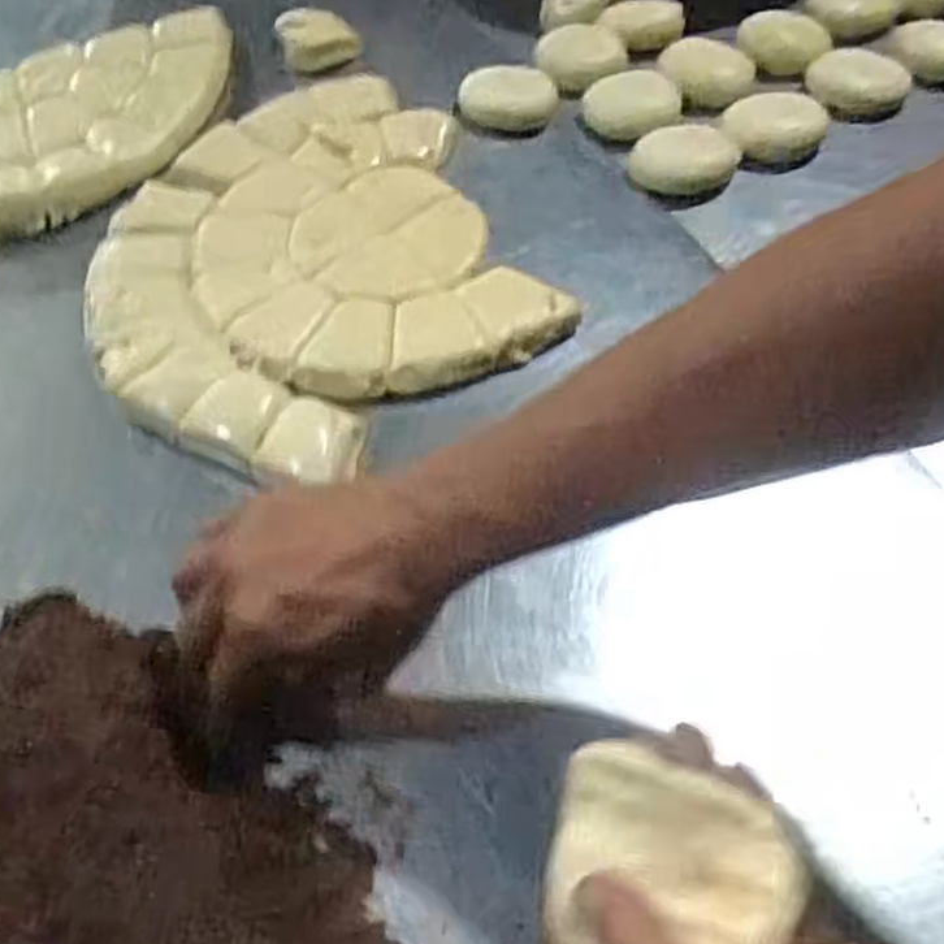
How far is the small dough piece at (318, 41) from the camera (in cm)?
73.2
